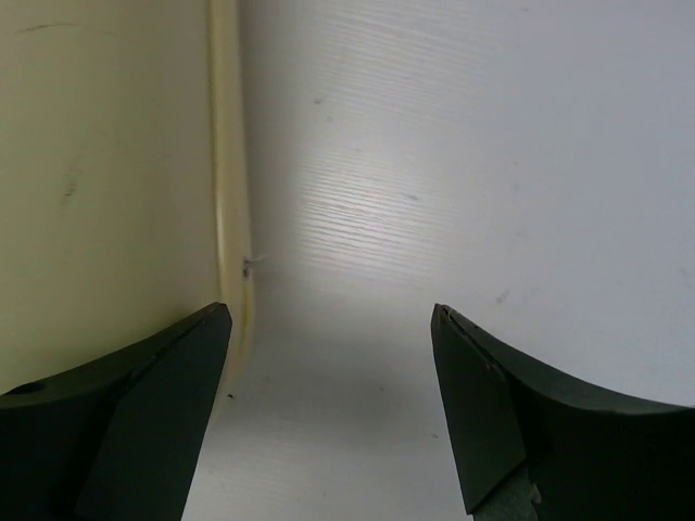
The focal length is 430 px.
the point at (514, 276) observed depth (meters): 0.30
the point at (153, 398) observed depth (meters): 0.09
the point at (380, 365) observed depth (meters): 0.30
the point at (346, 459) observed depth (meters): 0.31
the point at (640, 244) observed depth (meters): 0.30
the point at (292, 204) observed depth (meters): 0.30
